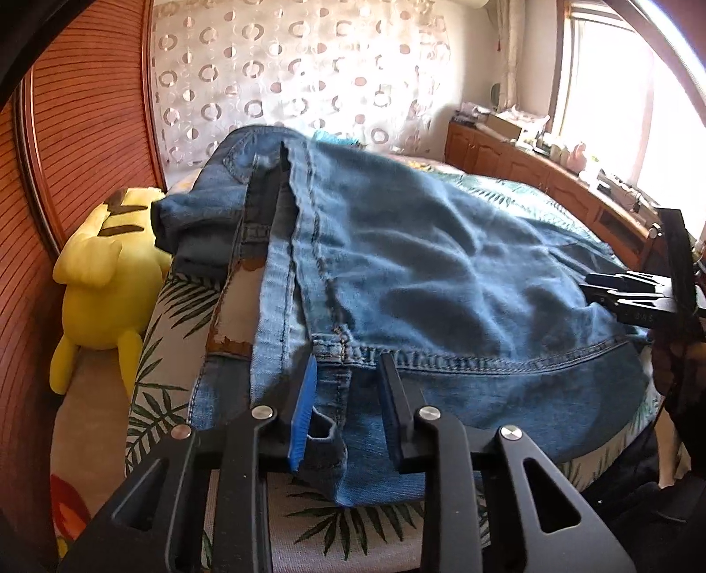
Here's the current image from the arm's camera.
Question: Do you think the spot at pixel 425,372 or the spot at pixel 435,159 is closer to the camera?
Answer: The spot at pixel 425,372

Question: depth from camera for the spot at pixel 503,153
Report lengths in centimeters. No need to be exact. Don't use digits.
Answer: One hundred forty-one centimetres

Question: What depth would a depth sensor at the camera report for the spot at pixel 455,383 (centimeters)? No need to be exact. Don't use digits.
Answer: Twelve centimetres

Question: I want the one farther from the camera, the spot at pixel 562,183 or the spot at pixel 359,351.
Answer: The spot at pixel 562,183

